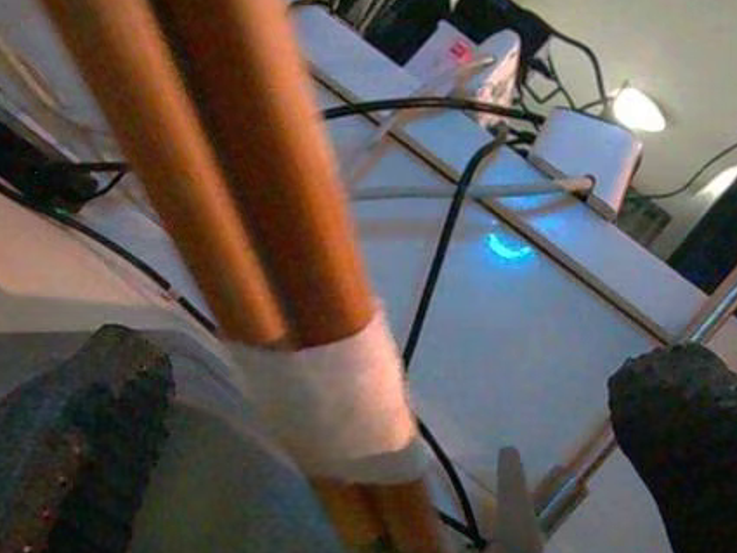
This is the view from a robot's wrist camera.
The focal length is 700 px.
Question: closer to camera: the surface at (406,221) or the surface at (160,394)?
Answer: the surface at (160,394)

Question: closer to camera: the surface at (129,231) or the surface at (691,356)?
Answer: the surface at (691,356)

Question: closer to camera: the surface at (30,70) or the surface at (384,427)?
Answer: the surface at (384,427)

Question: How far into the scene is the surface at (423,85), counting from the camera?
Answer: roughly 487 millimetres

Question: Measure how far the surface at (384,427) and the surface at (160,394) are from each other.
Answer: roughly 35 millimetres

